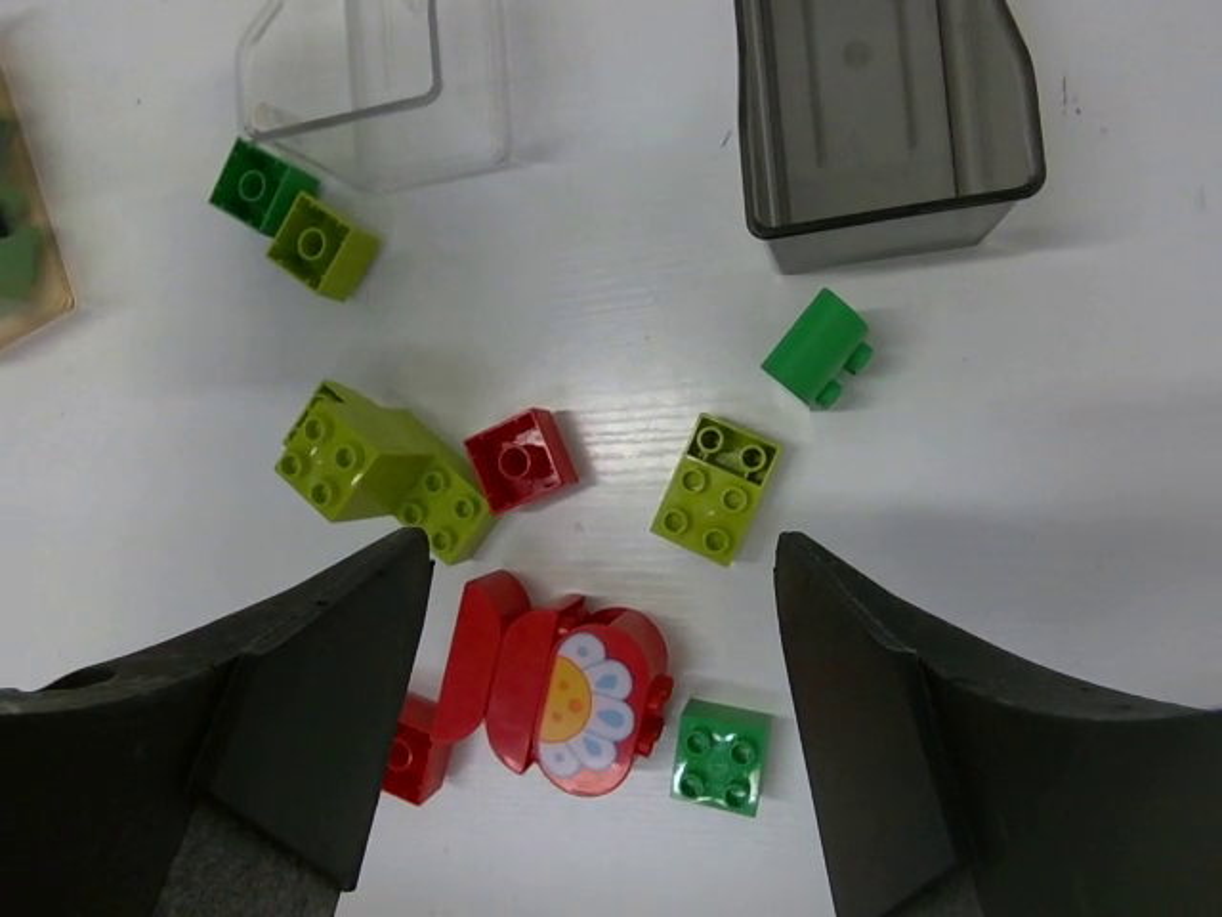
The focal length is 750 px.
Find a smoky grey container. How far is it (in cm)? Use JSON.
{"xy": [888, 115], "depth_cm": 26.8}
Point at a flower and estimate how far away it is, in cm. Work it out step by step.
Position in the image: (573, 698)
Edge pixels: (587, 633), (587, 768)
Size in the image = 768 - 633 = 135 px
Physical size ≈ 4.9 cm
Depth = focal length * physical size / size in the image = 750 * 4.9 / 135 = 27.2 cm
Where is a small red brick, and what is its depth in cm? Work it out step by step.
Position in the image: (520, 459)
Edge pixels: (477, 478), (563, 442)
Size in the image = sqrt((563 - 477)^2 + (478 - 442)^2) = 93 px
Physical size ≈ 3.6 cm
Depth = focal length * physical size / size in the image = 750 * 3.6 / 93 = 29.0 cm
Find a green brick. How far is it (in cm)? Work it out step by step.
Position in the image: (726, 755)
Edge pixels: (710, 805), (729, 706)
Size in the image = sqrt((729 - 710)^2 + (805 - 706)^2) = 101 px
Physical size ≈ 3.5 cm
Depth = focal length * physical size / size in the image = 750 * 3.5 / 101 = 26.0 cm
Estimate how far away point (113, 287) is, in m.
0.360
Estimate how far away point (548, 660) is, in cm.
27.0
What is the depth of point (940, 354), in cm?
26.5
